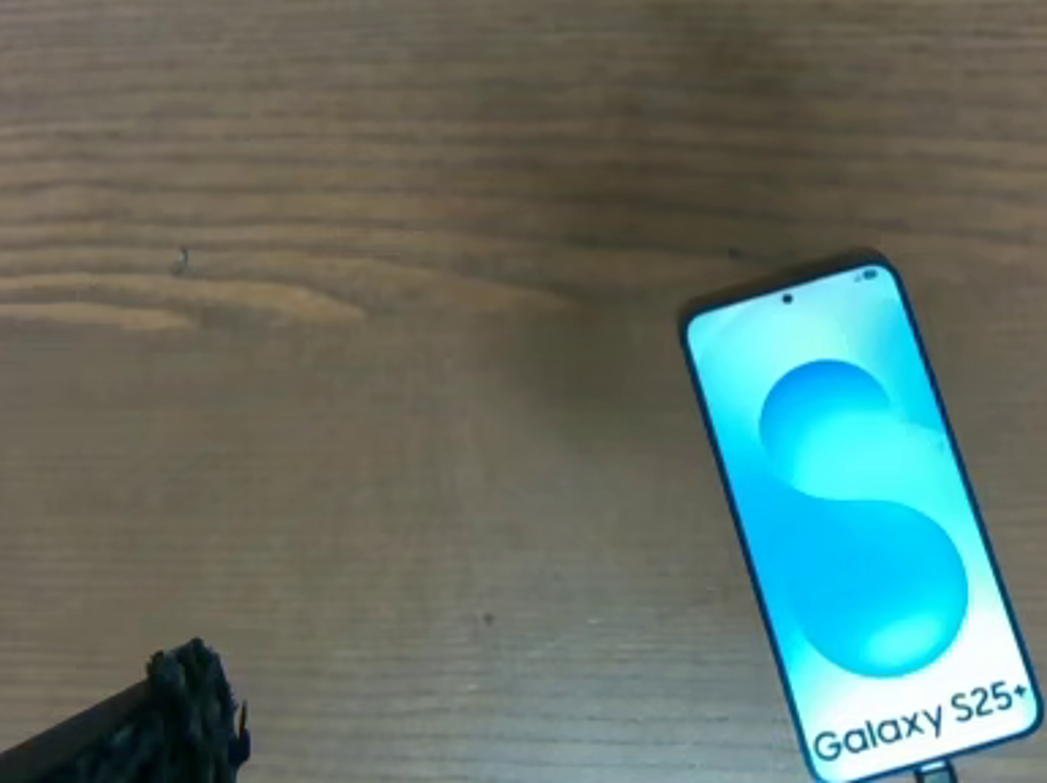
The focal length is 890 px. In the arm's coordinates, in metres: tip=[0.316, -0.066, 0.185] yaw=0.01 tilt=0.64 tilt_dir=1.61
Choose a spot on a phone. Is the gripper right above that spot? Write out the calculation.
Phone: pixel (849, 496)
Going straight down, the gripper lands at: (658, 625)
Error right in the image ≈ 0.060 m
Error up in the image ≈ 0.041 m
Image right, in the arm's axes = (cos(yaw), sin(yaw)) = (cos(0.01), sin(0.01)) = (1.000, 0.010)
Image up, in the arm's axes = (-sin(yaw), cos(yaw)) = (-0.010, 1.000)
Move = error right × image right + error up × image up = 0.060 × (1.000, 0.010) + 0.041 × (-0.010, 1.000) = (0.060, 0.042) m
New position = tip + move = (0.316, -0.066) + (0.060, 0.042) = (0.376, -0.024) m
Length of the move = √(0.060² + 0.042²) = 0.073 m
Lined up (within 0.02 m)? 0.073 ≥ 0.02, so no
